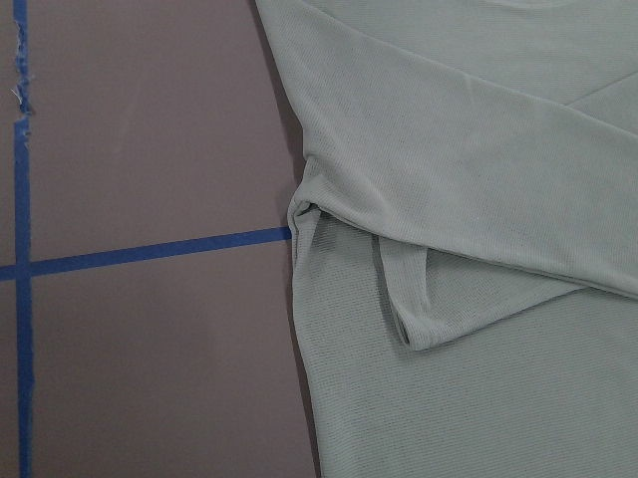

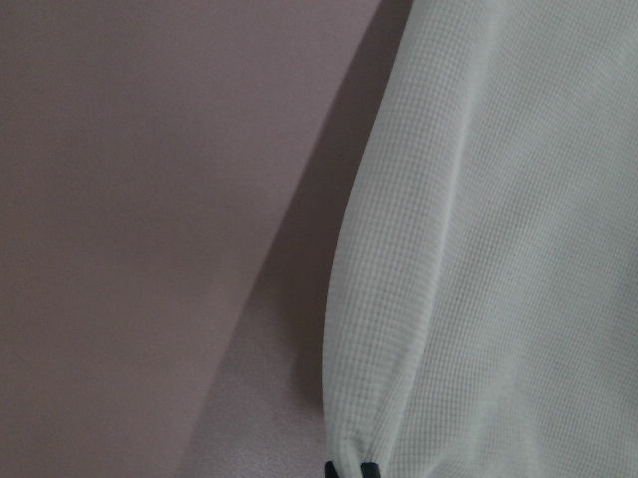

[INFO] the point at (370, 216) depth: 0.158 meters
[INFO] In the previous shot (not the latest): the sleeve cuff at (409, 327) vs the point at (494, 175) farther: the point at (494, 175)
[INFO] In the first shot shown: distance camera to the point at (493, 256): 0.349 meters
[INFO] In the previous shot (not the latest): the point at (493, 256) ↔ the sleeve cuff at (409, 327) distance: 0.089 meters
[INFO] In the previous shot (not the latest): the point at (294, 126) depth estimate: 0.365 meters
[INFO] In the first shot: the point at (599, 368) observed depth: 0.338 meters
